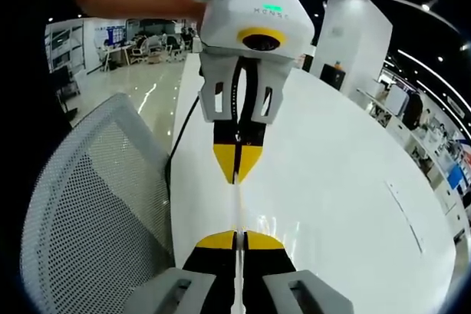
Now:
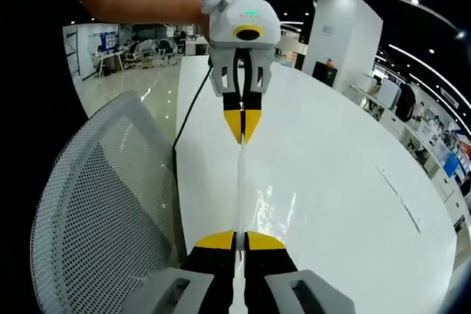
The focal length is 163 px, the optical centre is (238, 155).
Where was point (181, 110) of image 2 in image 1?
[181, 113]
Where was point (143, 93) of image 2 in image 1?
[147, 89]
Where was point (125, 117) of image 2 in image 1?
[115, 123]
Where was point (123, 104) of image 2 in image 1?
[113, 108]
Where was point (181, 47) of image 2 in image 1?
[188, 44]
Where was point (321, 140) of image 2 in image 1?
[327, 149]
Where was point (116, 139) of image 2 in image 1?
[105, 147]
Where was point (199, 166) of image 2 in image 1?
[194, 177]
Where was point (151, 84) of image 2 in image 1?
[157, 80]
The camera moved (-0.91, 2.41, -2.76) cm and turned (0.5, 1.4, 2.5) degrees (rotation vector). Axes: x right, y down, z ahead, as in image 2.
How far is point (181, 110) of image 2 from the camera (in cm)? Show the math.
Match in image 1: (181, 113)
Lens distortion: small
With the camera's turn undone = (181, 113) rotated by (-0.5, -1.4, -2.5) degrees = (175, 117)
Disparity in y = 117 - 110 = 7 px, too small to triangulate
Depth by eye ≈ 47.2 cm
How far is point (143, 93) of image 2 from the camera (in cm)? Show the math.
Match in image 1: (147, 89)
Lens distortion: too large to triangulate
Depth by eye ≈ 245.6 cm
